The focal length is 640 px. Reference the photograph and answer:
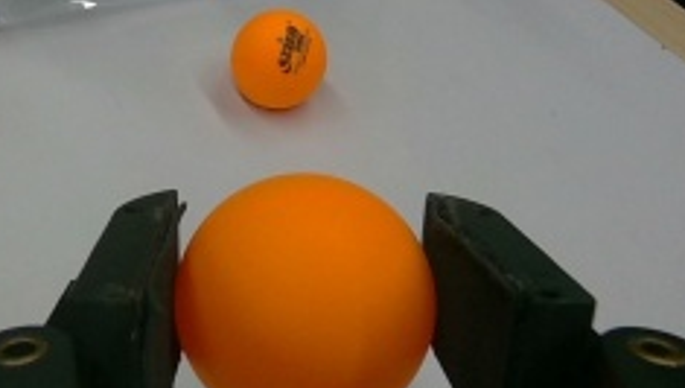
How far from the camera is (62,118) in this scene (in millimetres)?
237

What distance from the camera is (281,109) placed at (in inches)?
10.72

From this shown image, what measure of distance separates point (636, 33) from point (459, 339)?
35.1 centimetres

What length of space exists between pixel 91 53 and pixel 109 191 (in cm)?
7.6

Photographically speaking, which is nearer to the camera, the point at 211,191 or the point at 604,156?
the point at 211,191

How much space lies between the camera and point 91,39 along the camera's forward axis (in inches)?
10.59

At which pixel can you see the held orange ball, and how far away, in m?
(304, 301), 0.079 m

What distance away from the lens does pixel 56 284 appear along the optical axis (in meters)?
0.19

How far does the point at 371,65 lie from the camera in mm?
308

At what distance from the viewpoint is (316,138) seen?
0.877 feet

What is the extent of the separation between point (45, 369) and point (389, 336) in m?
0.04

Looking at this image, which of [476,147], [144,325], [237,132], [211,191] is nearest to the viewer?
[144,325]

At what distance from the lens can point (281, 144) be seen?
260 millimetres

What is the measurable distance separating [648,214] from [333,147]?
138 millimetres

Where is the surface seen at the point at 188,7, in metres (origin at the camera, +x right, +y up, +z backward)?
(-0.075, 0.090, -0.300)

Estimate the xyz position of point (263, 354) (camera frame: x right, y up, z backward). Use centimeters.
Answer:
(-1.0, -2.0, -7.9)

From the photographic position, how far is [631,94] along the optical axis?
13.59 inches

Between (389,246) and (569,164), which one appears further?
(569,164)
